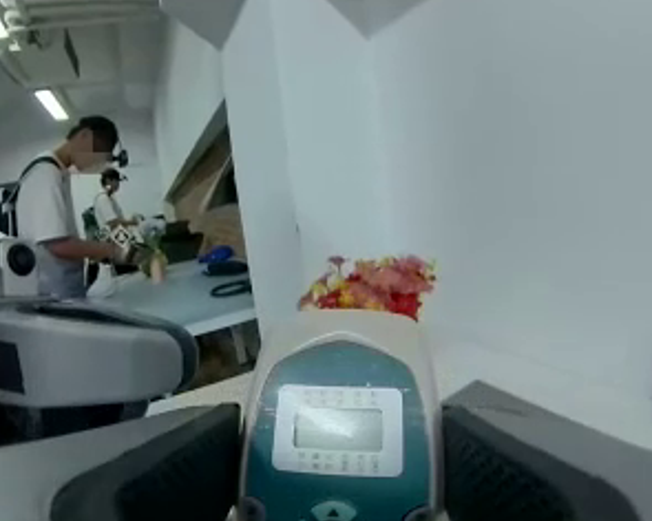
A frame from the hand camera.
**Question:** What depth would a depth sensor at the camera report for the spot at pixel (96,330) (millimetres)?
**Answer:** around 101mm

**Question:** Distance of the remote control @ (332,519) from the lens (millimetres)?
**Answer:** around 72mm

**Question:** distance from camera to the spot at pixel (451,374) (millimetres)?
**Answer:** around 456mm

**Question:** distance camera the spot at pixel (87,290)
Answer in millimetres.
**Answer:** around 1288mm

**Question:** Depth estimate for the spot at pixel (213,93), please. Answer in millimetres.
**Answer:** around 1181mm

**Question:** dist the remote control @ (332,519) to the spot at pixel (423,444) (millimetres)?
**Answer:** around 30mm

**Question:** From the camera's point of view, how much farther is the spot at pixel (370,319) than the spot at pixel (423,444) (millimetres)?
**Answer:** around 20mm

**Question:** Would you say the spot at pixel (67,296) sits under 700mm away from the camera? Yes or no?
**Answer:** no

